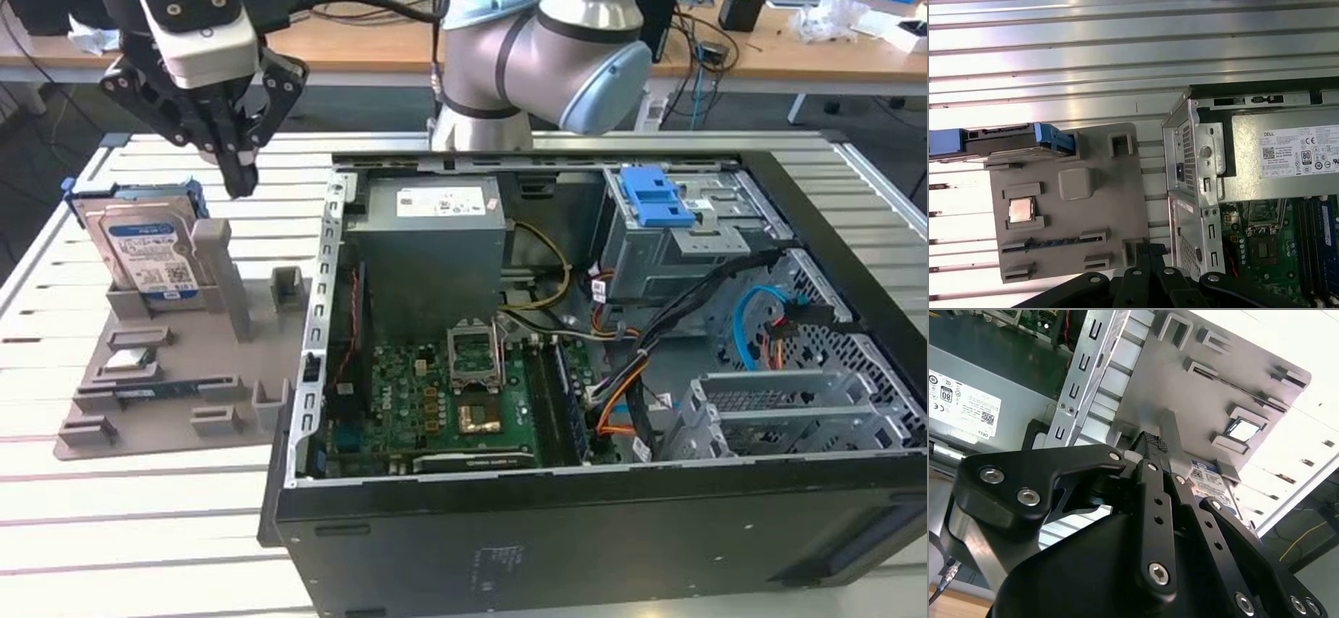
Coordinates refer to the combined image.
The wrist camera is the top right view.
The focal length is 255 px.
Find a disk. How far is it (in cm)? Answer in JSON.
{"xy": [999, 142], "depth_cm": 22.0}
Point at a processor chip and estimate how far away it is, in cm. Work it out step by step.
Location: (1020, 210)
Opposite edges: (1010, 211), (1034, 208)
Span in pixels = sqrt((1034 - 1010)^2 + (211 - 208)^2) = 24 px
Actual span: about 3.4 cm
Distance from the camera = focal length * actual span / span in pixels = 255 * 3.4 / 24 = 36.1 cm
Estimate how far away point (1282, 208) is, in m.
0.35
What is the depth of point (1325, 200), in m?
0.34
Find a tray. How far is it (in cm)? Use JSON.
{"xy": [1074, 211], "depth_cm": 36.6}
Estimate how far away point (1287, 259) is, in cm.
36.0
